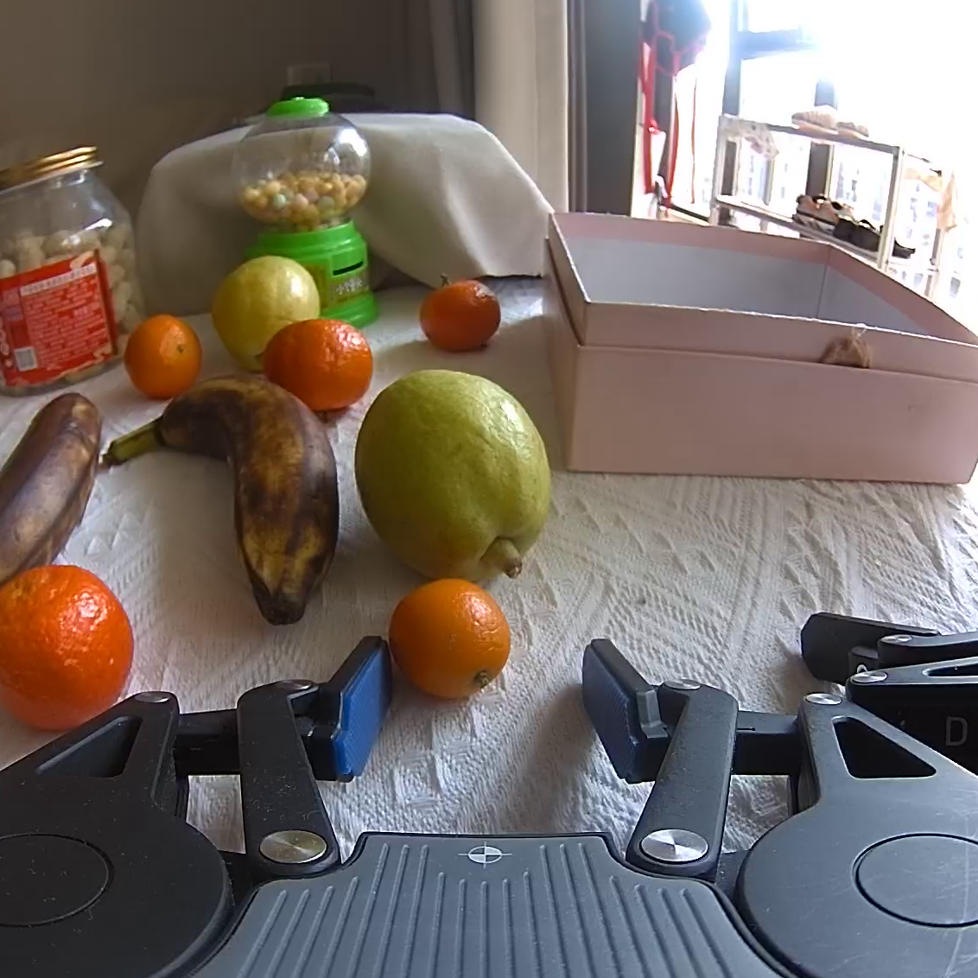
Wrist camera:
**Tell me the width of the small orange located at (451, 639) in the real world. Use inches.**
1.2 in, roughly.

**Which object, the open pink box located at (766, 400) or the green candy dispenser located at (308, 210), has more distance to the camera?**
Farther: the green candy dispenser

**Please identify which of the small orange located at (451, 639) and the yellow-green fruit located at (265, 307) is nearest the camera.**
Looks like the small orange.

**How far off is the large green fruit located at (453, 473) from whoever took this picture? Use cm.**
I'd say 16.9 cm.

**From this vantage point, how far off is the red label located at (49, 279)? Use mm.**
Around 297 mm.

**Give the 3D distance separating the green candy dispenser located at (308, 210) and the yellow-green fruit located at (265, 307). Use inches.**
About 3.1 in, straight-line.

